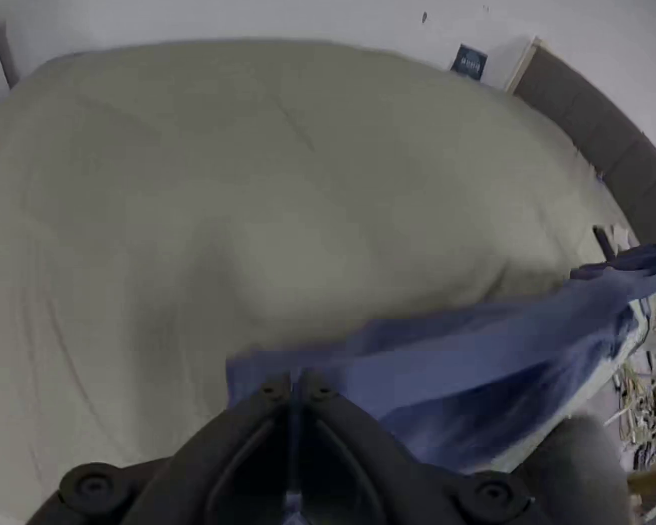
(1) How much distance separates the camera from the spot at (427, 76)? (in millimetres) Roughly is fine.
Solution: 770
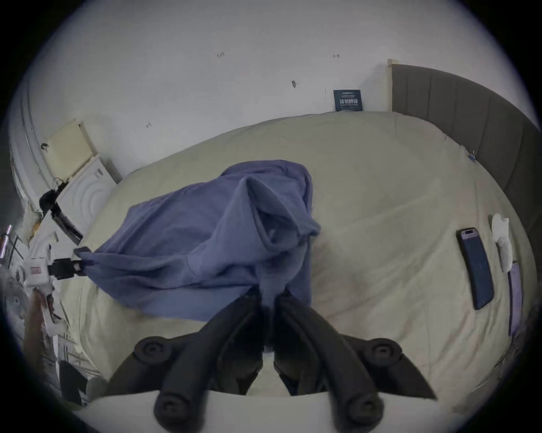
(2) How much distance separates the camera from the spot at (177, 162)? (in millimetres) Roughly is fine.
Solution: 701
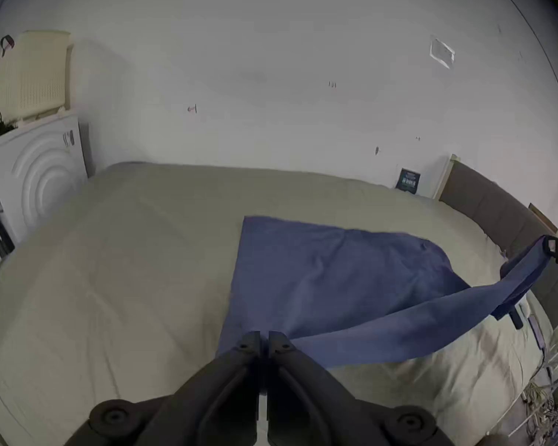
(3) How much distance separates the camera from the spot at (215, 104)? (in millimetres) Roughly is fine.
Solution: 853
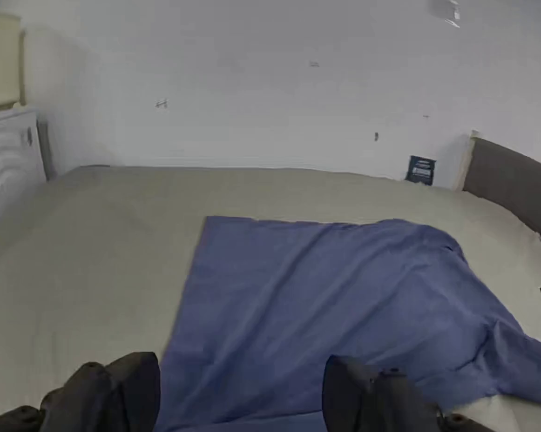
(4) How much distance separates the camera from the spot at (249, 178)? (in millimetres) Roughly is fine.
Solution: 931
